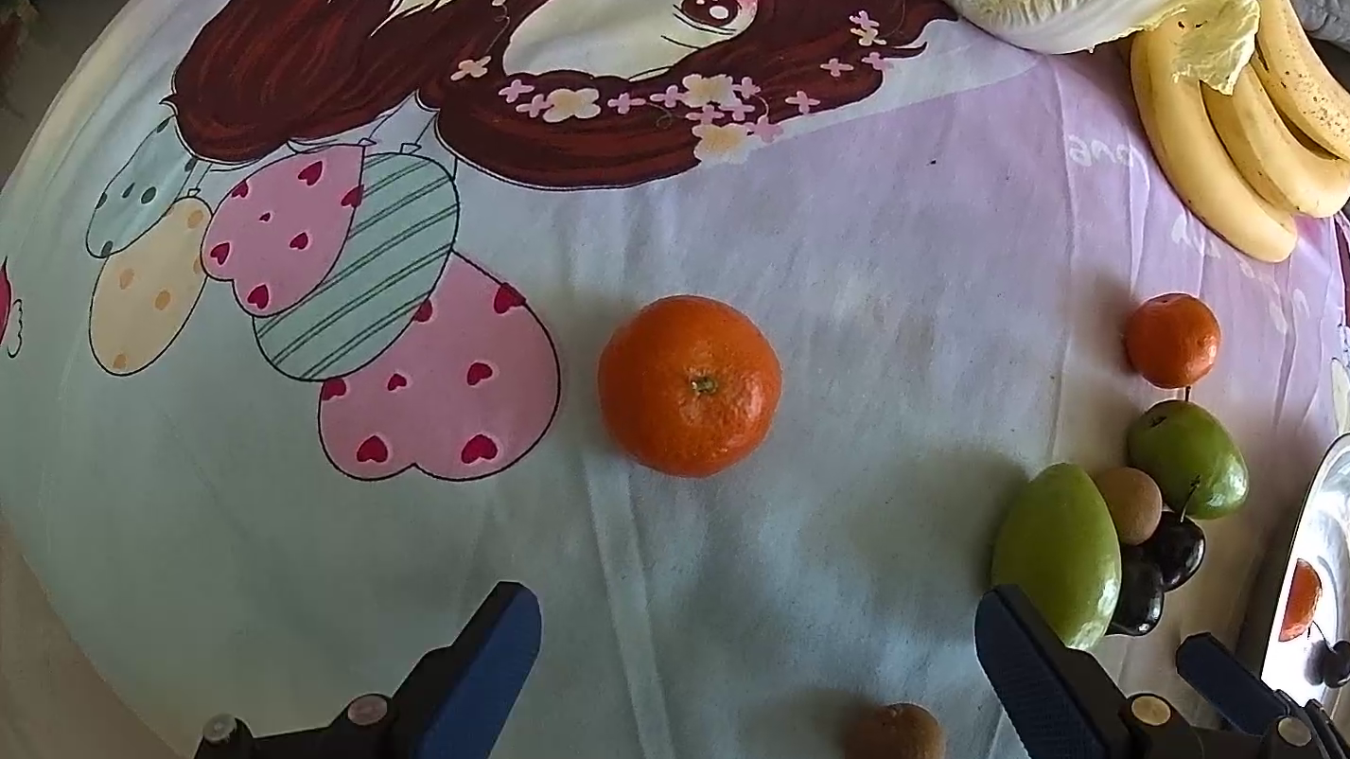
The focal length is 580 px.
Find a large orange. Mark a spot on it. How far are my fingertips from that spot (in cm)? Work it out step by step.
Where the fingertips would meet: pixel (753, 582), depth ≈ 13.1 cm
Large orange: pixel (691, 380), depth ≈ 11.3 cm
Ahead = object depth - fingertip depth = 11.3 - 13.1 = -1.8 cm
Right of the fingertips ≈ -1.2 cm
Down from the fingertips ≈ -4.5 cm
Distance = sqrt(ahead^2 + right^2 + down^2) = sqrt((-1.8)^2 + (-1.2)^2 + (-4.5)^2) = 5.0 cm
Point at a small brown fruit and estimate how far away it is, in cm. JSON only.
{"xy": [896, 748], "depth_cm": 12.1}
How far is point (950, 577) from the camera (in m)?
0.148
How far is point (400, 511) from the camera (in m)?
0.122
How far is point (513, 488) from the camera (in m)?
0.129
